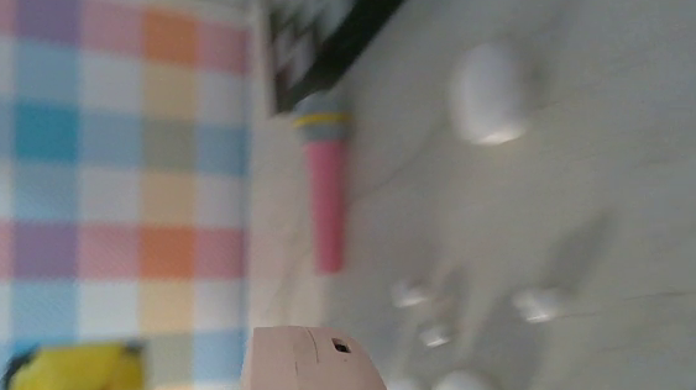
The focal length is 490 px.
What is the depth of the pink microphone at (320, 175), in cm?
48.5
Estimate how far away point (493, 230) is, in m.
0.313
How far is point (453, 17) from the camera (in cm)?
34.8
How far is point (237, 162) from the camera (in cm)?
83.5
